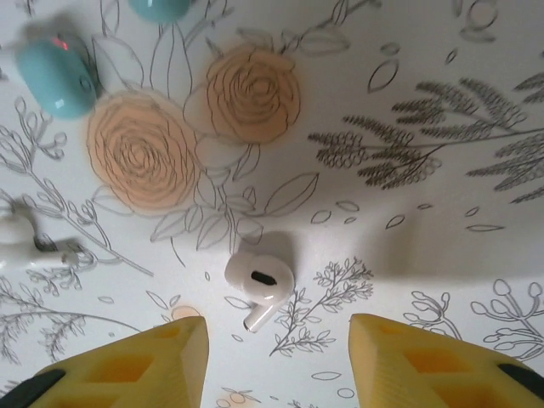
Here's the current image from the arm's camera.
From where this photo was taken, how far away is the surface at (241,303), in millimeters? 121 millimeters
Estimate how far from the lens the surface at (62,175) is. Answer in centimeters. 11 centimeters
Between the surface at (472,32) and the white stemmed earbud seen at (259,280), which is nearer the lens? The surface at (472,32)
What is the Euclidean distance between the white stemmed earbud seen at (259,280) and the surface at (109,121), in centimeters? 7 centimeters
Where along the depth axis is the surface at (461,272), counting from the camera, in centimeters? 10 centimeters
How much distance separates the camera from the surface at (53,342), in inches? 6 inches
